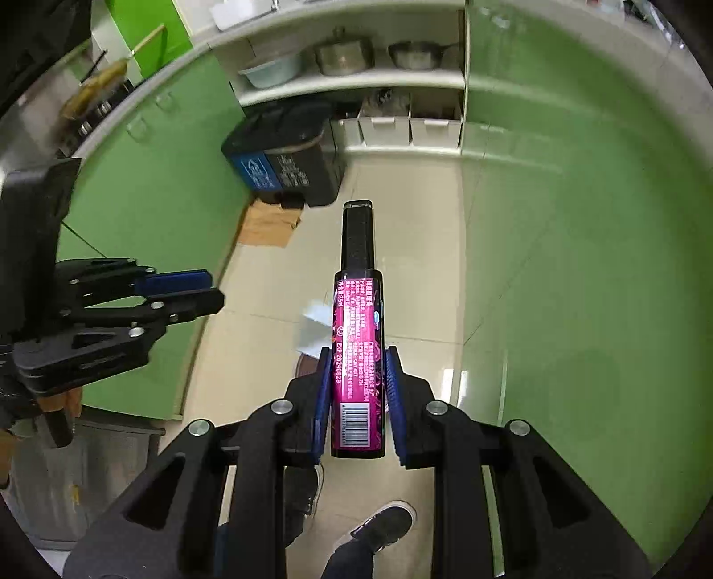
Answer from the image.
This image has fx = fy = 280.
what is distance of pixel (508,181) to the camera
~37.5 cm
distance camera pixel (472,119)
~67.1 cm
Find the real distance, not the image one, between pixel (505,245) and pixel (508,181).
~10.8 cm
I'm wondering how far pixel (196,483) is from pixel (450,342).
~80.4 cm
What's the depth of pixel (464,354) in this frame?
~69.3 cm
